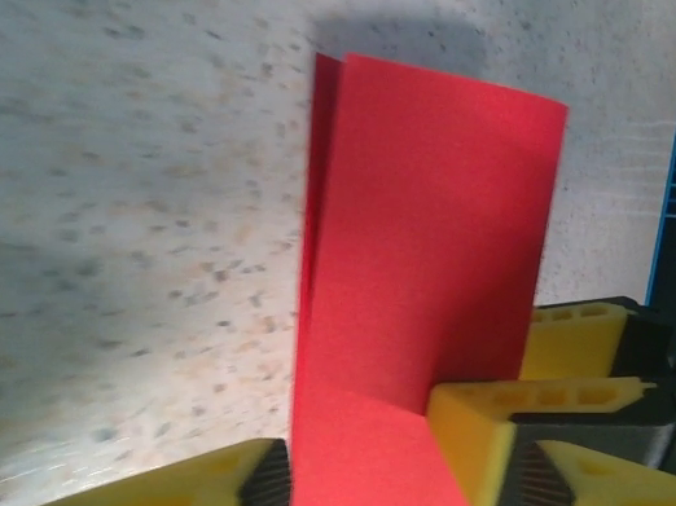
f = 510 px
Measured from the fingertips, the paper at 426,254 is 0.070 m away.
